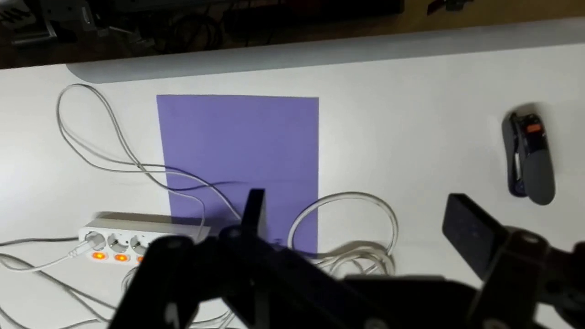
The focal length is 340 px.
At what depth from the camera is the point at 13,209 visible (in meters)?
0.621

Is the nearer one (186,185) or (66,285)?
(186,185)

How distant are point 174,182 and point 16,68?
314 mm

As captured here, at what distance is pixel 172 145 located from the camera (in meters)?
0.560

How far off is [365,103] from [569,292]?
1.388 ft

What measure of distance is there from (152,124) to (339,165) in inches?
12.35

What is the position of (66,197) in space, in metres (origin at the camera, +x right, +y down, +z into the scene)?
(-0.408, 0.057, 0.602)

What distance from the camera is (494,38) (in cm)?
47.0

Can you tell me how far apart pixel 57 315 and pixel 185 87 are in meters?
0.557

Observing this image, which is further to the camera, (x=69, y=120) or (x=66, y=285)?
(x=66, y=285)

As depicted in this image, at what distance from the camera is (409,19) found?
1211 mm

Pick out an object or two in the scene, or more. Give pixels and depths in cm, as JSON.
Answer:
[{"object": "purple sheet", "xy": [260, 137], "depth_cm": 54.2}]

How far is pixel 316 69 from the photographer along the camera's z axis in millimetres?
505

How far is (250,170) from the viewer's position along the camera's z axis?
22.05 inches

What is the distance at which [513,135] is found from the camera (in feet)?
1.571

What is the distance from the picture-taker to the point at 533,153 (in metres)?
0.458

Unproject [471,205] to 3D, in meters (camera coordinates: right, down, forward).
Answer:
(0.075, 0.017, 0.141)

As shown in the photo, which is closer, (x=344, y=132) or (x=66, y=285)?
(x=344, y=132)
